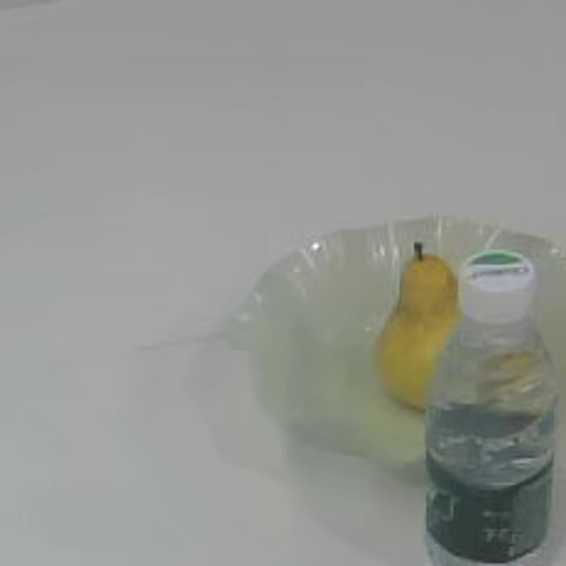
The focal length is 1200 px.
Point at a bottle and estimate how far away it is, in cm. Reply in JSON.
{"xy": [493, 383], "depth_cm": 52.4}
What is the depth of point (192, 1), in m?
1.203
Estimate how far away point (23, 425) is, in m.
0.745
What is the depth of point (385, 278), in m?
0.763
